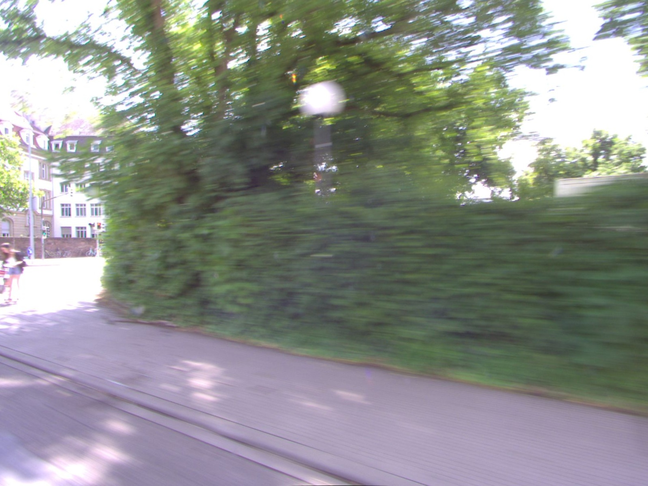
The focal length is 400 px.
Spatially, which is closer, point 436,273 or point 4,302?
point 436,273

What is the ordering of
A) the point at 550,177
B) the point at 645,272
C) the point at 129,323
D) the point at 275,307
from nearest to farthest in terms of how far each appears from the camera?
the point at 645,272 → the point at 275,307 → the point at 129,323 → the point at 550,177

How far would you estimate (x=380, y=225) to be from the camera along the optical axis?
15.2ft

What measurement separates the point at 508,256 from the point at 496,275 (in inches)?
9.3

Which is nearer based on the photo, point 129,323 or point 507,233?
point 507,233

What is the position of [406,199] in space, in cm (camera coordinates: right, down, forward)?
(103, -52, 494)

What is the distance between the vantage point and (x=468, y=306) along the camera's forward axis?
14.4 feet

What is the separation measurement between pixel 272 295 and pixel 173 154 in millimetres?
3348

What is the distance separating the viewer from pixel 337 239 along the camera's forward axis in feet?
17.2

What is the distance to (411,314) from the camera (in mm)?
4783

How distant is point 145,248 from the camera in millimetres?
8160

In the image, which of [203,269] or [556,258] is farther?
[203,269]

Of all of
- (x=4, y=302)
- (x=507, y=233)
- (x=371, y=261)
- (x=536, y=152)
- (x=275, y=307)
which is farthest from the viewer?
(x=4, y=302)

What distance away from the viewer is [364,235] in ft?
16.8

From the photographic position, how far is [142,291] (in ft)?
28.3

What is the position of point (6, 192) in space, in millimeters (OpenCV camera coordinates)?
(-29101, -4393, 37654)

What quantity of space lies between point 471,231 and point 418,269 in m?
0.73

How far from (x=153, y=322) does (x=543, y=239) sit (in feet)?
22.0

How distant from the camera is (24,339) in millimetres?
6769

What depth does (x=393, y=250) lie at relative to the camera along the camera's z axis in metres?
4.90

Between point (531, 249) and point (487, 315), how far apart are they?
2.68ft

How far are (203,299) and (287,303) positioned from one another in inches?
79.7

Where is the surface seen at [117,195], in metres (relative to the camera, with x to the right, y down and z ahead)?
(-4.27, -0.94, 8.42)
